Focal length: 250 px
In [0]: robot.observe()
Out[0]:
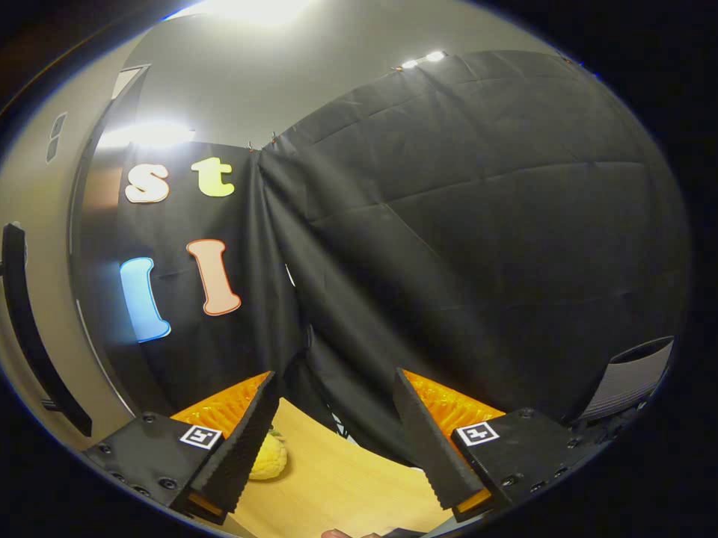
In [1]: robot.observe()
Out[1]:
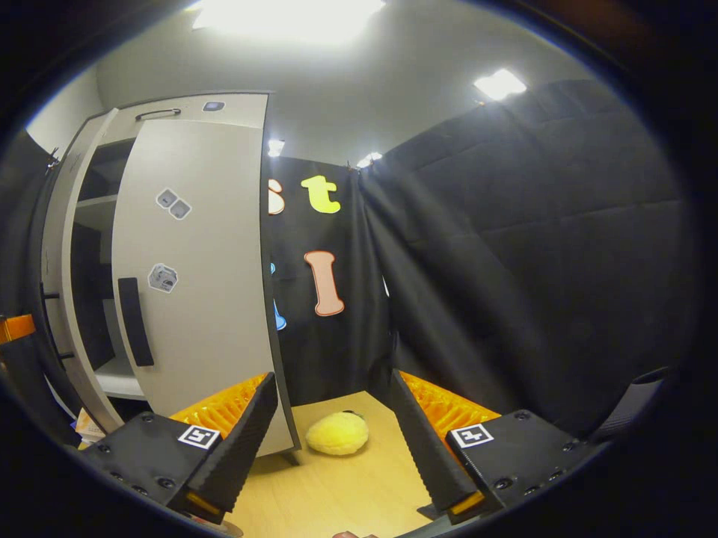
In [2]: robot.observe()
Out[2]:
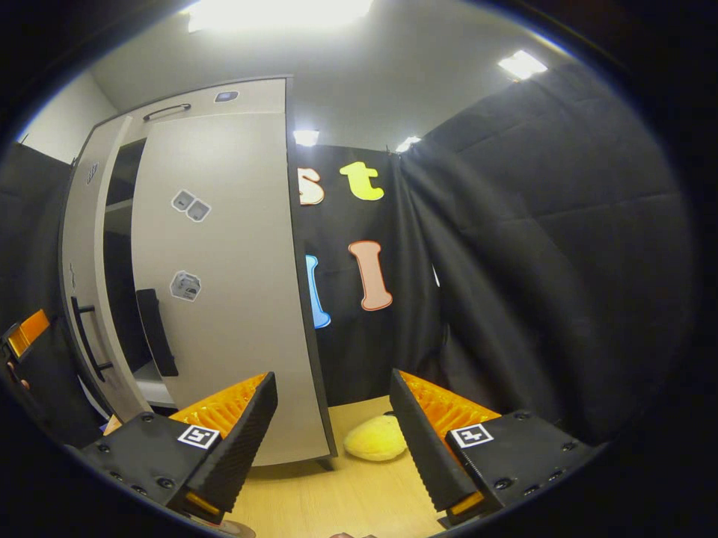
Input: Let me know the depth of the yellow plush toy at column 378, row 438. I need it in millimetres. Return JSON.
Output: {"answer_mm": 465}
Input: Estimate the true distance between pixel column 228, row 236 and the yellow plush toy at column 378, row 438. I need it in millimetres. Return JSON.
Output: {"answer_mm": 626}
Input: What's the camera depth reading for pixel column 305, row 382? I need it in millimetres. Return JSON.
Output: {"answer_mm": 344}
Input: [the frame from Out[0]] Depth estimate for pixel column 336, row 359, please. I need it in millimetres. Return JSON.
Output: {"answer_mm": 848}
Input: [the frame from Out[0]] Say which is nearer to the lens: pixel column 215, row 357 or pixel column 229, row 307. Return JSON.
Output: {"answer": "pixel column 215, row 357"}
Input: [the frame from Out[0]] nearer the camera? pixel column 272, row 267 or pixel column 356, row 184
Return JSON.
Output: {"answer": "pixel column 356, row 184"}
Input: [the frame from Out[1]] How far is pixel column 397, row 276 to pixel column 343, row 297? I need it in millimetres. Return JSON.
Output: {"answer_mm": 267}
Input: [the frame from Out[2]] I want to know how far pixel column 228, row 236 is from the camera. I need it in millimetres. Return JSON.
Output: {"answer_mm": 305}
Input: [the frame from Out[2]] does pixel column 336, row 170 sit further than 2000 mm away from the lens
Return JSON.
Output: {"answer": false}
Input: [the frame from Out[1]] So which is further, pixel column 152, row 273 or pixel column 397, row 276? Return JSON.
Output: {"answer": "pixel column 397, row 276"}
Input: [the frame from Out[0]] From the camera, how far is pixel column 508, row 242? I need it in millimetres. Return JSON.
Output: {"answer_mm": 499}
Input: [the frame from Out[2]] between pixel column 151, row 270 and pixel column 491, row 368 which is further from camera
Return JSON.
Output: {"answer": "pixel column 491, row 368"}
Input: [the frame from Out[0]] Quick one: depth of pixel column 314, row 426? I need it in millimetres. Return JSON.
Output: {"answer_mm": 575}
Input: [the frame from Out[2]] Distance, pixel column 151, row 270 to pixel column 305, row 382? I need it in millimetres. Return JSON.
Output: {"answer_mm": 321}
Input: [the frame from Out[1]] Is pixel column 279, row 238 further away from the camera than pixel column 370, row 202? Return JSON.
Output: {"answer": false}
